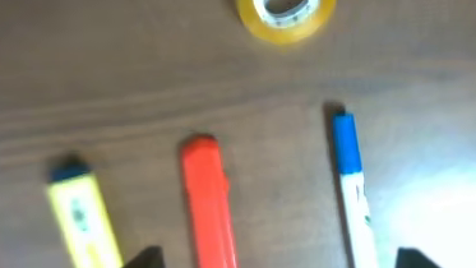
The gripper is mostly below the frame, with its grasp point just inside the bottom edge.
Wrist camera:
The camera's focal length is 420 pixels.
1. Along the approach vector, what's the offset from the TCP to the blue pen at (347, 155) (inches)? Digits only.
6.2
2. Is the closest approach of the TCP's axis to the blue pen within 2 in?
No
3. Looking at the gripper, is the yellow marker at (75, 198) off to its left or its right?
left
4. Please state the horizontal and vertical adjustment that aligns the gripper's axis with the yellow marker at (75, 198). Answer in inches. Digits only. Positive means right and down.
[-5.0, 3.2]
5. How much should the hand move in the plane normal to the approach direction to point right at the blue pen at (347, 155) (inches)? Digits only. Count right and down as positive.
[1.6, 2.4]
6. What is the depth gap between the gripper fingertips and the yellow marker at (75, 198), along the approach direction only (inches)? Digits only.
5.3
